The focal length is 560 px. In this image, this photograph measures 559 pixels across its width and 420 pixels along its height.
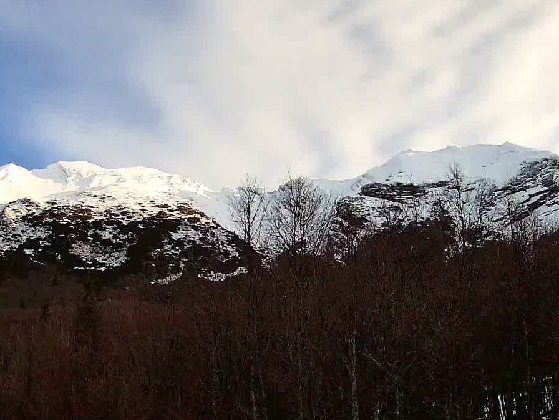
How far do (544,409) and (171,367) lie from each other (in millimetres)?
20486

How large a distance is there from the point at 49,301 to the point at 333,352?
68204mm

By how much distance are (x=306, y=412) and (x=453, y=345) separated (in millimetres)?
5416

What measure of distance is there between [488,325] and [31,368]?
20799mm

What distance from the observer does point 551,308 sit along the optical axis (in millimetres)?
23485

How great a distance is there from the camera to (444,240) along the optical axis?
94.0 ft

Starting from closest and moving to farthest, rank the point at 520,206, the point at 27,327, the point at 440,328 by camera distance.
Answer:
the point at 440,328, the point at 520,206, the point at 27,327

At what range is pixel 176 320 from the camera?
2760 cm

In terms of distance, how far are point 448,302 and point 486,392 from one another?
10316 millimetres

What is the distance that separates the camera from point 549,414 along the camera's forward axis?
2947 centimetres

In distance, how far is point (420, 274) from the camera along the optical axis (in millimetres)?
20801

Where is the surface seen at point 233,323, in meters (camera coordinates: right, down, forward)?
(-1.85, 4.72, 23.08)

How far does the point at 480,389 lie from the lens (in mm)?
25131

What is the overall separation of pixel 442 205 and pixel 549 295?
9937mm

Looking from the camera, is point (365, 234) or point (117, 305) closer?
point (365, 234)

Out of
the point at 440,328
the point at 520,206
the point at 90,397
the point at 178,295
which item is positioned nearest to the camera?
the point at 440,328

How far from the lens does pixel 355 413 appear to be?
15.8 metres

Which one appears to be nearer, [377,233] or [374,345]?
[374,345]

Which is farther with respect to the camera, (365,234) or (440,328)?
(365,234)

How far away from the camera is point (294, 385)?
61.0 feet

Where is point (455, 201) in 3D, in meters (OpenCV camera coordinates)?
(9.25, -0.41, 28.54)

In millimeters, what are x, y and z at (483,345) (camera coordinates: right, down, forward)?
(8144, 5395, 21467)

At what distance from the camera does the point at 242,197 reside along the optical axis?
2314 cm
